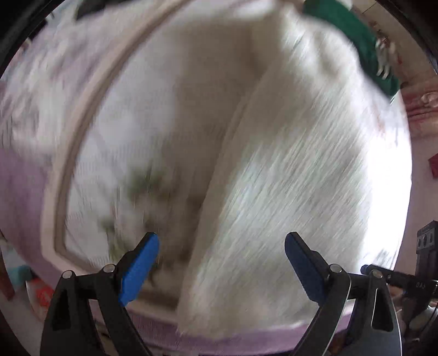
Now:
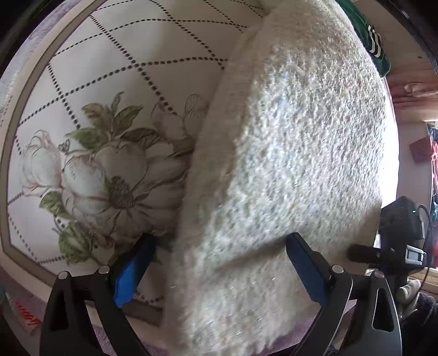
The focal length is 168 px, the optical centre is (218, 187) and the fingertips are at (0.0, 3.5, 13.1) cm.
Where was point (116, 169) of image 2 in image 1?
[152, 206]
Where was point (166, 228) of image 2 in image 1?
[186, 246]
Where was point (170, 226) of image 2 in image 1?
[189, 245]
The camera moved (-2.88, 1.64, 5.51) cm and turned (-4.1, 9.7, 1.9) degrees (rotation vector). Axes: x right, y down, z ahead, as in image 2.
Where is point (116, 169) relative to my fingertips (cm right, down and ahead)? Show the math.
In image 1: (152, 206)
Lens distortion: too large to triangulate
Estimated depth ≈ 11.4 cm
Right of the camera ≈ -8.0 cm
Down from the camera ≈ -1.4 cm
From the fingertips = (right, down, depth) - fingertips = (-8.0, -1.4, 11.4) - (0.0, 3.5, 13.1) = (-8.0, -4.9, -1.7) cm
Is that point where the fingertips would close? no
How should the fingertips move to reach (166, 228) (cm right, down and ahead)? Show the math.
In image 1: (186, 246)
Lens distortion: small
Corrected for the turn = (186, 246) rotated by (4.1, -9.7, -1.9) degrees = (158, 237)
Parallax in y = 237 - 228 = 9 px, too small to triangulate
Estimated depth ≈ 12.7 cm
Right of the camera ≈ -4.2 cm
Down from the camera ≈ 3.2 cm
From the fingertips = (right, down, depth) - fingertips = (-4.2, 3.2, 12.7) - (0.0, 3.5, 13.1) = (-4.2, -0.3, -0.4) cm
Is that point where the fingertips would close? maybe
